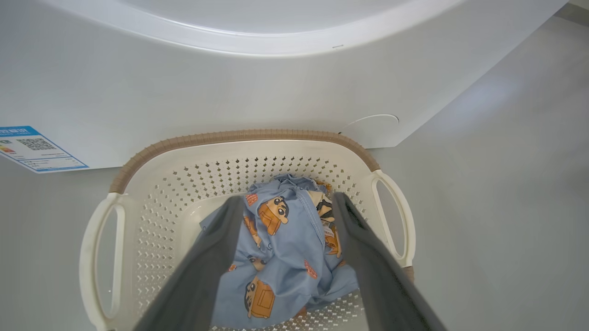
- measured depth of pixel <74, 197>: 29.6 cm
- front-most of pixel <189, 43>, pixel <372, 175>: pixel <189, 43>
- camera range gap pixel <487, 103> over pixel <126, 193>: 39.5 cm
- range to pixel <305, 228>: 25.4 cm
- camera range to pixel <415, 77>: 24.1 cm
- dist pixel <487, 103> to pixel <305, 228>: 66.0 cm
